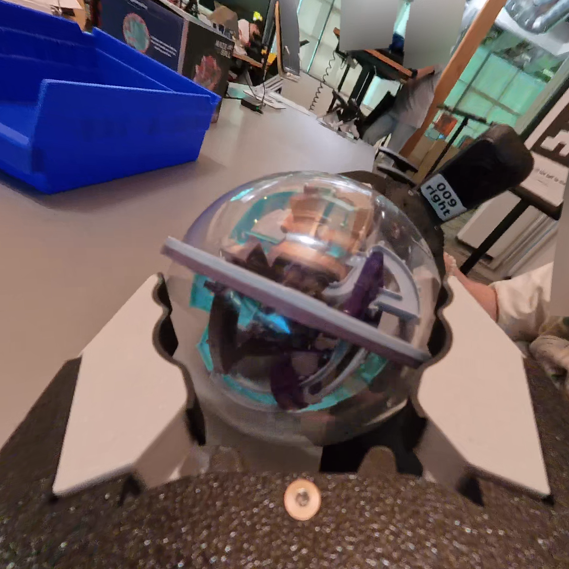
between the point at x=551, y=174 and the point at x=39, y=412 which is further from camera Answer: The point at x=551, y=174 sits farther back.
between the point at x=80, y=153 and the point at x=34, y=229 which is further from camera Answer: The point at x=80, y=153 sits farther back.
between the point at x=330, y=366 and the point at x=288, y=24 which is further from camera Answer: The point at x=288, y=24 sits farther back.
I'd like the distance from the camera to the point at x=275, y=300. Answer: It's 102 mm away.
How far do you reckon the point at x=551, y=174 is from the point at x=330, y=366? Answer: Somewhere around 819 mm.
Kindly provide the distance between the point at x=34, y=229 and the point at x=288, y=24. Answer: Somewhere around 1446 mm.
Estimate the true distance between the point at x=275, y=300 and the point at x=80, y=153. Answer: 308 mm
